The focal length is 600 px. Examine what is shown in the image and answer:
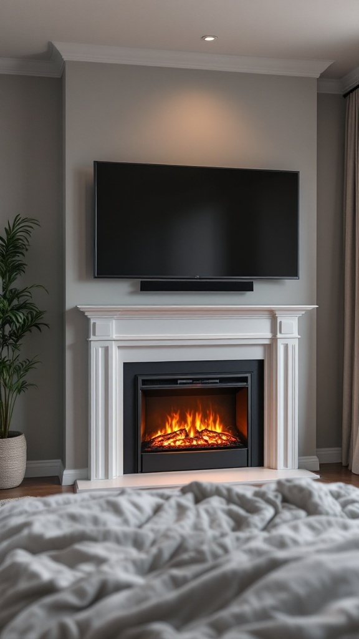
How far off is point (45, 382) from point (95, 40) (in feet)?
7.73

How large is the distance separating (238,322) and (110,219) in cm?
115

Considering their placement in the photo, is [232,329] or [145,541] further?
[232,329]

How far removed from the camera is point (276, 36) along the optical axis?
390 centimetres

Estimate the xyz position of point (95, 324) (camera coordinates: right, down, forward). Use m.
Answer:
(-0.56, 0.04, 4.00)

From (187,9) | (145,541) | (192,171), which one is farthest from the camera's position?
(192,171)

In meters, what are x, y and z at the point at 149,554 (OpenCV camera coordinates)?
(-0.07, 0.53, 1.34)

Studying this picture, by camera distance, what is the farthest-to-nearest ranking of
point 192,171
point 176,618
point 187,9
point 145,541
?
point 192,171 → point 187,9 → point 145,541 → point 176,618

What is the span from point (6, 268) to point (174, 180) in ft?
4.23

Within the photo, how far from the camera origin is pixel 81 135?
13.3 feet

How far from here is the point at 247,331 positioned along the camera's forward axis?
4273 mm

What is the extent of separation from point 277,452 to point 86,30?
122 inches

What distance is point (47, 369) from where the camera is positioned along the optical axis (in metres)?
4.32

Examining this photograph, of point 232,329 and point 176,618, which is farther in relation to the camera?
point 232,329

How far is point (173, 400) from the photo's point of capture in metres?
4.34

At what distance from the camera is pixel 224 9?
11.5ft

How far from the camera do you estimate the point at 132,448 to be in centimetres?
413

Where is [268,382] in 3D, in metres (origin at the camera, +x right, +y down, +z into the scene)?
(0.65, 0.46, 4.34)

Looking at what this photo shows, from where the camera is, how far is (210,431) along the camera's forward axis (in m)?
4.38

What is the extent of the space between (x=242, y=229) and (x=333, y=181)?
100 cm

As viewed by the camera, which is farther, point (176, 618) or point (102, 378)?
point (102, 378)

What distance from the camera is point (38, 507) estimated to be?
5.67 feet

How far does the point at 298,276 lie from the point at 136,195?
1308 millimetres
